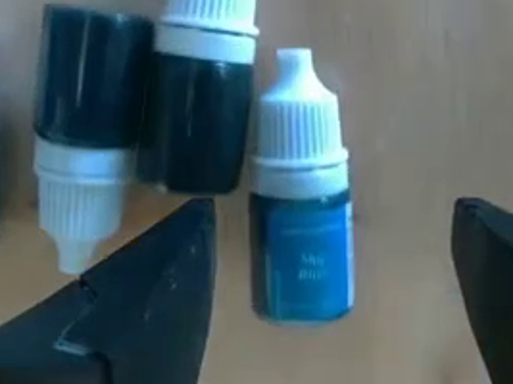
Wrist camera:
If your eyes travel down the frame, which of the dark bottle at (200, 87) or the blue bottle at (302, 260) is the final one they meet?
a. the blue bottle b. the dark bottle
a. the blue bottle

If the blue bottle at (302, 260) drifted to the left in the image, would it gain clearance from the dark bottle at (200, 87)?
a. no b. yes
a. no

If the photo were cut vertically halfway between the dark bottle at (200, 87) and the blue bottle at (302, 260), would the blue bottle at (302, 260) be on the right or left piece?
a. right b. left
a. right

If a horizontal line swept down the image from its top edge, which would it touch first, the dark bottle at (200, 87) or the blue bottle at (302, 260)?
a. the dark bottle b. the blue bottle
a. the dark bottle

